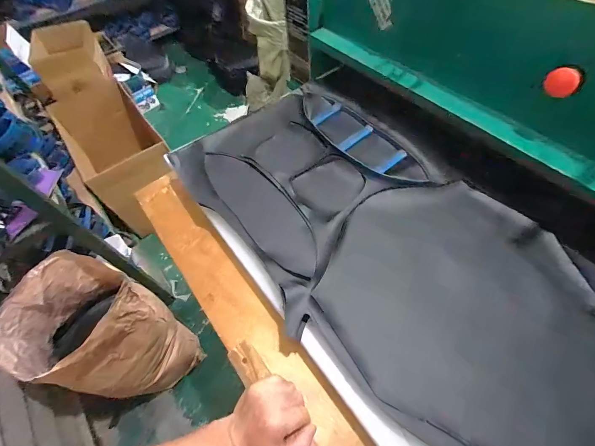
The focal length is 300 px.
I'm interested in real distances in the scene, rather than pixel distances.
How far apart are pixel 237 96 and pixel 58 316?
6.961 feet

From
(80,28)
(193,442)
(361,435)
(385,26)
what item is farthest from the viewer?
(80,28)

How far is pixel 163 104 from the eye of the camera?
2551 mm

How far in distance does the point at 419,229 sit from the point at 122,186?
1.458m

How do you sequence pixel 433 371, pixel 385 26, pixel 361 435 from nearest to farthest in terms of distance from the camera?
pixel 361 435, pixel 433 371, pixel 385 26

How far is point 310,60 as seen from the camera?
0.780m

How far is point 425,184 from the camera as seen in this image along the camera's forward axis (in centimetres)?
57.2

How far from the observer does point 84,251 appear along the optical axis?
119.0cm

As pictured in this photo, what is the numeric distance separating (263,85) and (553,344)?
84.32 inches

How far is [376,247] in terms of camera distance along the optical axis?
599 mm

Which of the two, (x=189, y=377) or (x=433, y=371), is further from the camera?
(x=189, y=377)

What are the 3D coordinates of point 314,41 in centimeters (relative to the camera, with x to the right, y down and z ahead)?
(4.0, -44.2, 72.9)

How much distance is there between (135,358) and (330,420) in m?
0.835

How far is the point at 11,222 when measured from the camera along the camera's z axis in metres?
0.839

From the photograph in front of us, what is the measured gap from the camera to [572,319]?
44.8 cm

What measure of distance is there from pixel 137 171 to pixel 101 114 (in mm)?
688

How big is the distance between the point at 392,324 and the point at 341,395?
167 mm

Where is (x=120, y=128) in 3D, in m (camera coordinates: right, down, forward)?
(-1.192, -0.642, 2.005)

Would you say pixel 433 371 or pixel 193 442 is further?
pixel 433 371

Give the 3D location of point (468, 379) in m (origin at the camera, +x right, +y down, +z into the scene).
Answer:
(0.260, 0.238, 0.467)

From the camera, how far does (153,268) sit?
1.646m

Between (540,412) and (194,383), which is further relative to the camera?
(194,383)

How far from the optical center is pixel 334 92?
2.433ft
